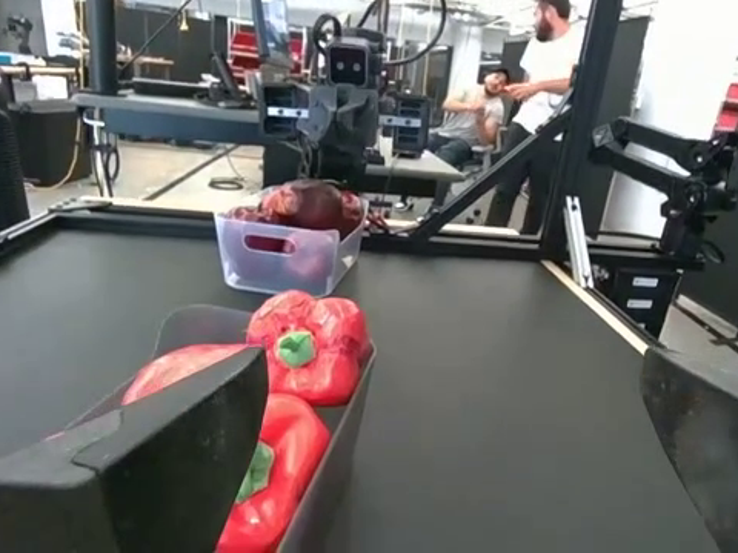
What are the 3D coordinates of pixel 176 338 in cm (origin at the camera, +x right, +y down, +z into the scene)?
(-11.3, 3.7, 30.4)

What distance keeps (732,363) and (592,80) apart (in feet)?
7.819

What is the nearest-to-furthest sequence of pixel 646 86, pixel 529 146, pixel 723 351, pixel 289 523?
1. pixel 289 523
2. pixel 529 146
3. pixel 723 351
4. pixel 646 86

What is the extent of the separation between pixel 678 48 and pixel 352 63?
11.045 feet

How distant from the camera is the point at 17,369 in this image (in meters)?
0.408

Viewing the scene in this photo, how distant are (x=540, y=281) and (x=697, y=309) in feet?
9.030

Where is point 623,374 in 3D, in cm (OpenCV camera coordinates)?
(25.3, 9.7, 47.2)

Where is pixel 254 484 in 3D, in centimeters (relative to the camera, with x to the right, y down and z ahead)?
(-4.5, 8.2, 19.9)

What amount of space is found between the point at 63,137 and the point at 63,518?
4177 millimetres

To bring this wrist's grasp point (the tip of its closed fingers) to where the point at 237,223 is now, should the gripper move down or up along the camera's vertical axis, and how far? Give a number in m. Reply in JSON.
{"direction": "up", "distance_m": 0.076}

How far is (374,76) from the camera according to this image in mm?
538

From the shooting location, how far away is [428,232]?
2.520ft

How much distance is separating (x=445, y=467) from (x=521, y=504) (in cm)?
5.6

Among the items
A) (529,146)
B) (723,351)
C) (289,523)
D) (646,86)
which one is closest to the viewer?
(289,523)

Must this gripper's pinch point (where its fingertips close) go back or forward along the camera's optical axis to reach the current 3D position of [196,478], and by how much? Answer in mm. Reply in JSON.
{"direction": "back", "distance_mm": 28}

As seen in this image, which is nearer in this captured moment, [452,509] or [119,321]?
[452,509]

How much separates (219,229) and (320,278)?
120 mm

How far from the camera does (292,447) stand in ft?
0.691

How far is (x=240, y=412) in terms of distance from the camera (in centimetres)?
9.4

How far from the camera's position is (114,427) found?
0.235ft

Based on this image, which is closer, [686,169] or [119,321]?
[119,321]

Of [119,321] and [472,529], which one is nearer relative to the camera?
[472,529]

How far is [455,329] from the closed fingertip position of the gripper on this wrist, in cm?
43.5

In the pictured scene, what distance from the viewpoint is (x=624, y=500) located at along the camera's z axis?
318 mm

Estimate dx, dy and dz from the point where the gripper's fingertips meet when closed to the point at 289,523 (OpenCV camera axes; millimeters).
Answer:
(-51, 77, 89)

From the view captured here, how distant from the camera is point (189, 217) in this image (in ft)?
2.541

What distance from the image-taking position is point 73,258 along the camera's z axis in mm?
625
